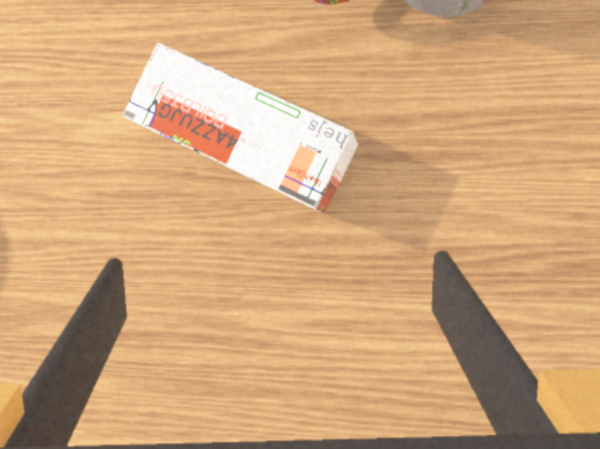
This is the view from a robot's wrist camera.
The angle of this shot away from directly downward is 8°.
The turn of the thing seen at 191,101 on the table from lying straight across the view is 26°.
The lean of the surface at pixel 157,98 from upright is 90°.
